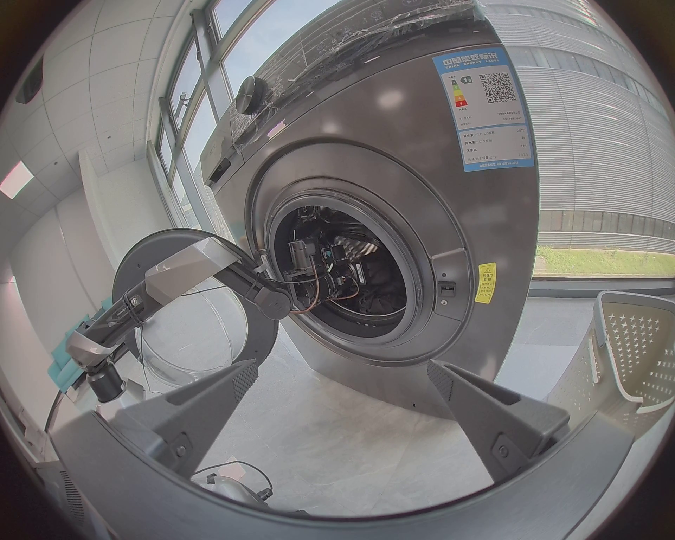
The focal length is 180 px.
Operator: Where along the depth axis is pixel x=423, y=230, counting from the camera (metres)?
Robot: 0.186 metres
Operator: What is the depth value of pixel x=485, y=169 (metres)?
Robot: 0.118 metres
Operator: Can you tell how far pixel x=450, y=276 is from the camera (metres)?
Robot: 0.194 metres
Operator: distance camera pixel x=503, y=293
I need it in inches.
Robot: 6.3 inches
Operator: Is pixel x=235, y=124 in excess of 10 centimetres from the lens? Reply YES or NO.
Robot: YES
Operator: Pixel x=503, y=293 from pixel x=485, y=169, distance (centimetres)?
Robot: 13.3 centimetres
